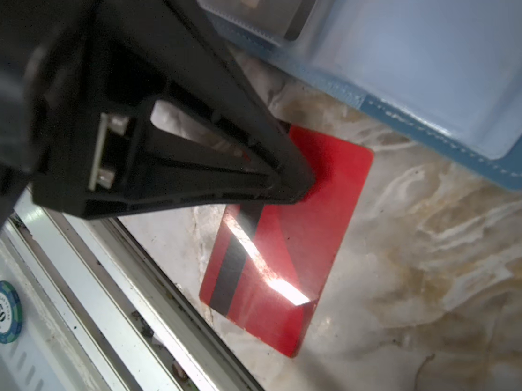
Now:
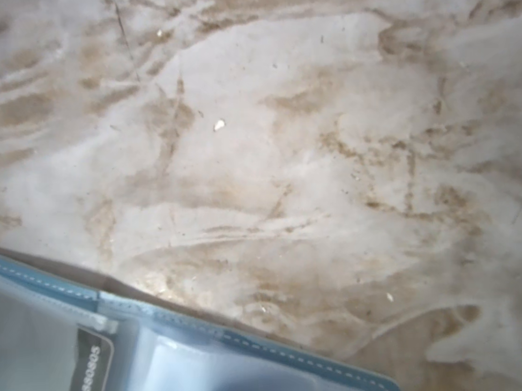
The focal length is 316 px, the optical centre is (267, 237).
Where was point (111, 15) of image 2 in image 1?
out of view
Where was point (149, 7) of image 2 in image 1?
out of view
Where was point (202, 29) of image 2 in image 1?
out of view
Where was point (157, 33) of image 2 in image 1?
out of view
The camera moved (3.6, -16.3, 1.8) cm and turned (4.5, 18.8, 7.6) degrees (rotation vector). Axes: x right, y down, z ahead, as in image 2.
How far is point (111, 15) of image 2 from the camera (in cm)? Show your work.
In image 1: out of view, so can't triangulate
Depth by eye ≈ 10.9 cm
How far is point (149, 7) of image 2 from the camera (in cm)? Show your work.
In image 1: out of view, so can't triangulate
Depth by eye ≈ 10.8 cm
